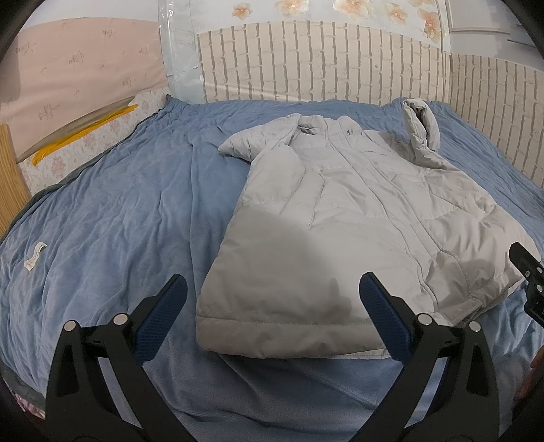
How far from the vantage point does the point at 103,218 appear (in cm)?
36.6

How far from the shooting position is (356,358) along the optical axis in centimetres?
14.2

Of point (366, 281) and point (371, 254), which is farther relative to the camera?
point (371, 254)

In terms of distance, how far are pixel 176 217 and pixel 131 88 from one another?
1.101m

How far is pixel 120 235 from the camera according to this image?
1.033 ft

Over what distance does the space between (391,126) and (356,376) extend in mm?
977

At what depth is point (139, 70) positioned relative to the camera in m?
0.835

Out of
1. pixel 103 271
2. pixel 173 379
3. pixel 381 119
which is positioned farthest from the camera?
pixel 381 119

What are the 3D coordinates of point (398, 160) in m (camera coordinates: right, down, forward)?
(0.294, -0.142, 0.422)

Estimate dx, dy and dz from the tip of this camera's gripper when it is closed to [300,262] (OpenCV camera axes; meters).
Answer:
(0.023, -0.002, 0.039)

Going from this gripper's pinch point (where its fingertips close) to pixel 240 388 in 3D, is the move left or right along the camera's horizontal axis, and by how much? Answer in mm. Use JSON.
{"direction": "left", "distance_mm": 26}

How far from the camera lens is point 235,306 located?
0.492 feet

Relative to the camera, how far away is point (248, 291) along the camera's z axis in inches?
6.09

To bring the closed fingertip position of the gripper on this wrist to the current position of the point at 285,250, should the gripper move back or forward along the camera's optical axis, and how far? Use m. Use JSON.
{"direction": "forward", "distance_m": 0.050}

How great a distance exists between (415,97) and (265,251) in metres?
1.675

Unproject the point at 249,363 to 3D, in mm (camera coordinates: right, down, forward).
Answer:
(-20, 121, 152)

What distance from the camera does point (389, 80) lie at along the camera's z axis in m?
1.072

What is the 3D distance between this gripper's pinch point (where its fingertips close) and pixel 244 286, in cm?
3.7

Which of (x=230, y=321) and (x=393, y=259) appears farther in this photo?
(x=393, y=259)

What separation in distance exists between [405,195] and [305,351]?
11.15 inches

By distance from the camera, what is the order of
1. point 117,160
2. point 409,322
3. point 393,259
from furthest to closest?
point 117,160
point 393,259
point 409,322

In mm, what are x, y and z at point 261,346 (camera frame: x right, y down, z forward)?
(-8, 91, 135)

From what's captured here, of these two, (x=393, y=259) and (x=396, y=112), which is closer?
(x=393, y=259)

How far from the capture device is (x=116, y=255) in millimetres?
273

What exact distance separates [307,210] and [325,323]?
0.146 m

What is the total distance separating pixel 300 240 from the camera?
0.615 feet

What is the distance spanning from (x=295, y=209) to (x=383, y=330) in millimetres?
189
